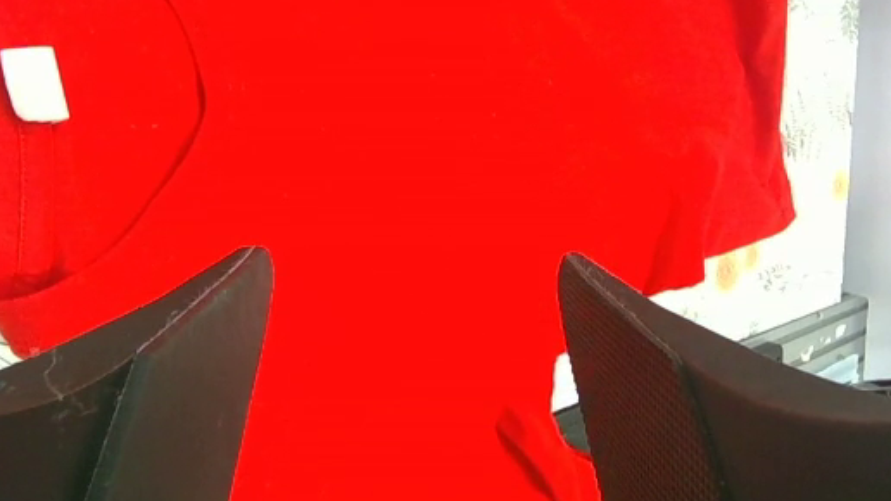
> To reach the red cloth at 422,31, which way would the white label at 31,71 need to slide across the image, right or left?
right
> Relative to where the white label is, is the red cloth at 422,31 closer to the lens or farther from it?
farther
